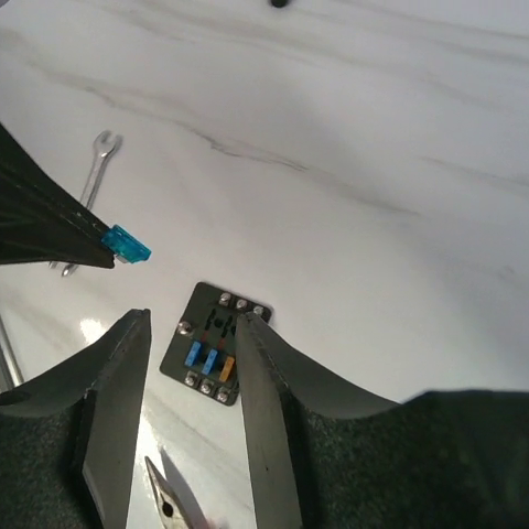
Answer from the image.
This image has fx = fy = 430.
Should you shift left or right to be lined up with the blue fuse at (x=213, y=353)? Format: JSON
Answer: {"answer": "right"}
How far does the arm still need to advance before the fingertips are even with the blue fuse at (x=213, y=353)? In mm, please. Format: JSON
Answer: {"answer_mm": 81}
